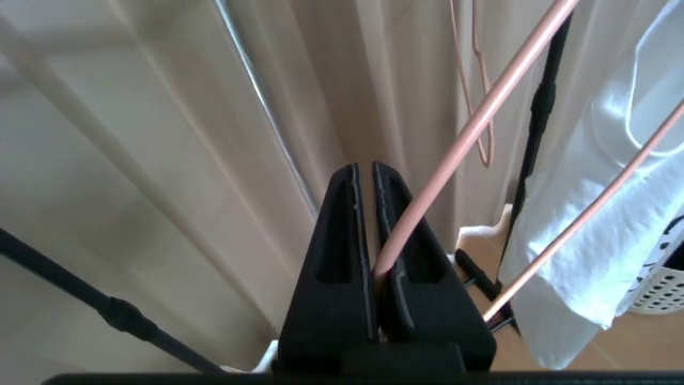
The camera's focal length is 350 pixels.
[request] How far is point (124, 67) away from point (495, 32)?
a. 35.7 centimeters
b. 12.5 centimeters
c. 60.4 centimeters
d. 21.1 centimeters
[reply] c
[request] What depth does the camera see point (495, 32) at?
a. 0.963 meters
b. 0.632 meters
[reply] b
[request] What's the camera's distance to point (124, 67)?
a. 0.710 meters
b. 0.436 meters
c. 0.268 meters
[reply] b
